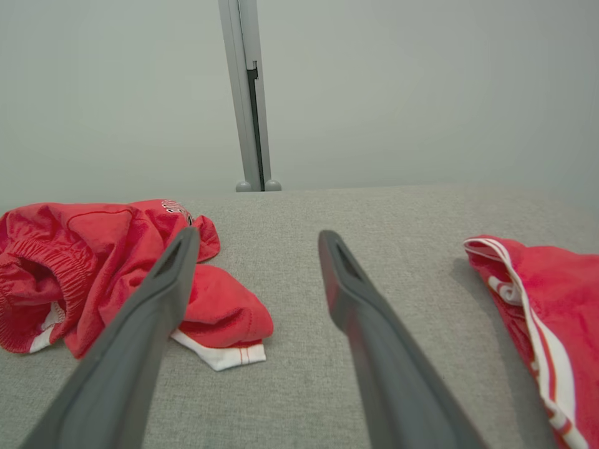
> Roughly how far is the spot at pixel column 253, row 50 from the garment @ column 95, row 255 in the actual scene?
About 52.8cm
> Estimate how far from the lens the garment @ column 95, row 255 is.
About 20.3cm
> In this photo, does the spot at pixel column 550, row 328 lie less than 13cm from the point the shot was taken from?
No
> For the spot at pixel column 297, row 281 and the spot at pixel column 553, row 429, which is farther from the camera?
The spot at pixel column 297, row 281
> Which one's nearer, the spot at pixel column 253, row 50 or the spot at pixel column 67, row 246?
The spot at pixel column 67, row 246
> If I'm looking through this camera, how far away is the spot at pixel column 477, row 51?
About 58.5cm
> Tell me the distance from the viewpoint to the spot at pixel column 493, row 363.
About 21.1cm
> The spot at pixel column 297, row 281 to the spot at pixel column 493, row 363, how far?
About 14.6cm
